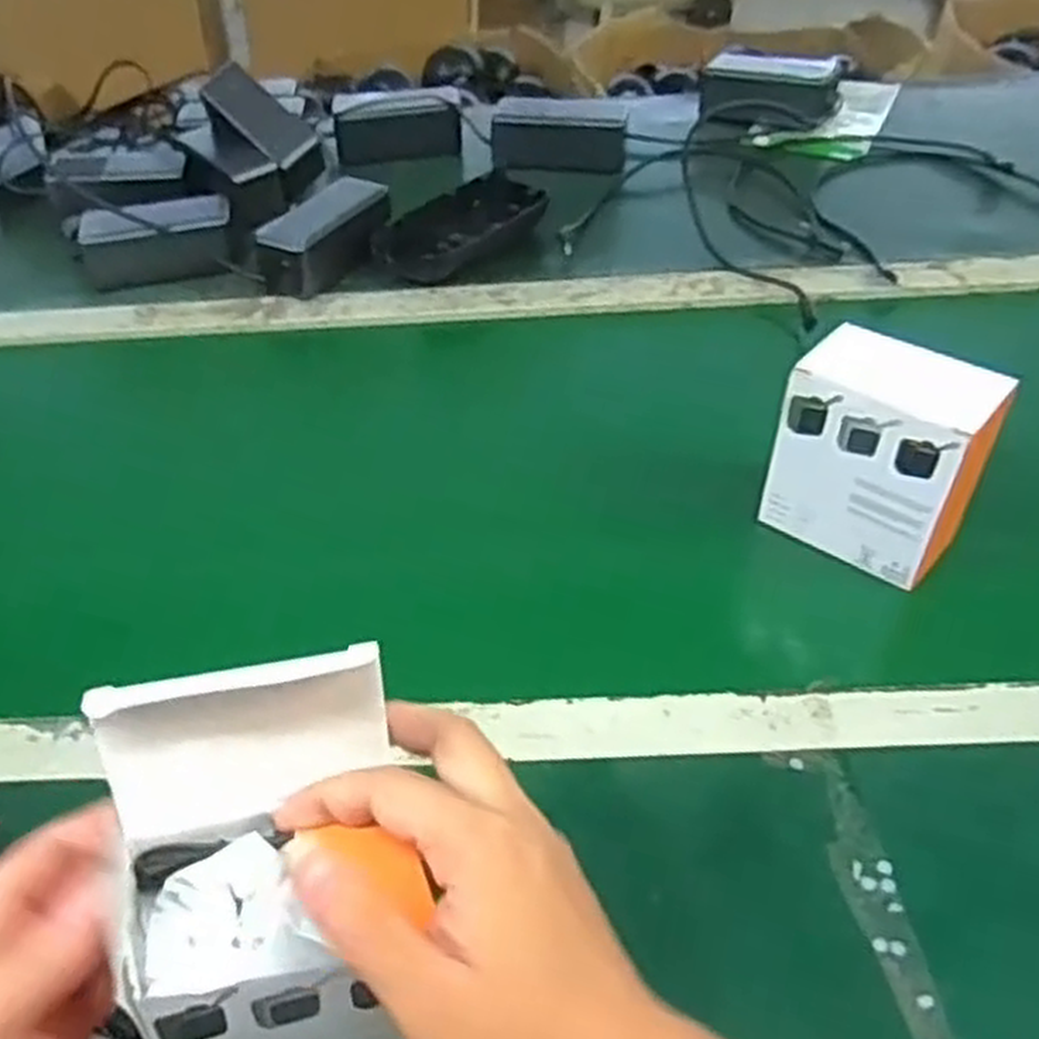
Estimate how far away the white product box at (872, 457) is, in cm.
57.4
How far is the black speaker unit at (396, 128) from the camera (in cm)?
103.2
